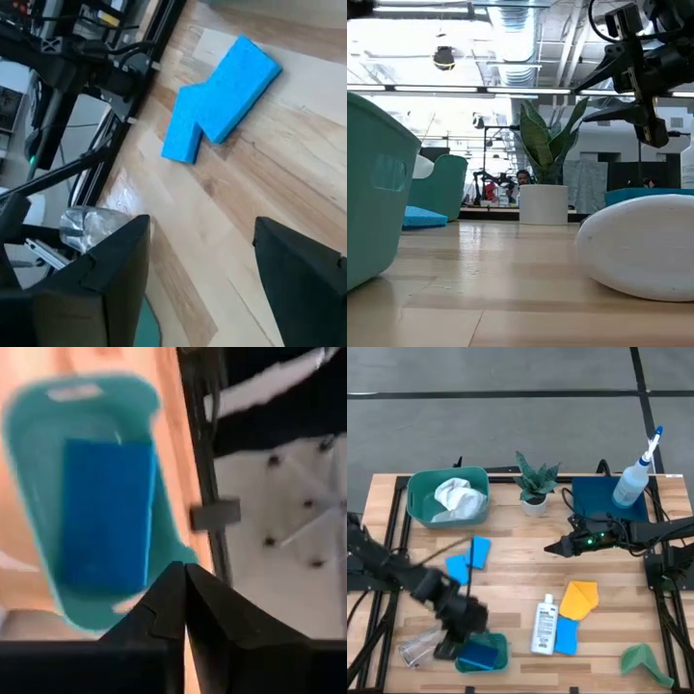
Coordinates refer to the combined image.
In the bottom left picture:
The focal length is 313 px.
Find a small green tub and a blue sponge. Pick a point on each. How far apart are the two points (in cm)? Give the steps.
Small green tub: at (21, 472), depth ≈ 22.2 cm
Blue sponge: at (105, 512), depth ≈ 23.0 cm
Difference in the image plane ≈ 6.5 cm
Depth difference = 23.0 - 22.2 = 0.8 cm
Straight-line distance = √(difference in the image plane² + depth difference²) = √(6.5² + 0.8²) = 6.5 cm
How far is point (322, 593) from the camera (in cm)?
165.6
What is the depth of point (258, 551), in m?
1.403
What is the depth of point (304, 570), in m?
1.567
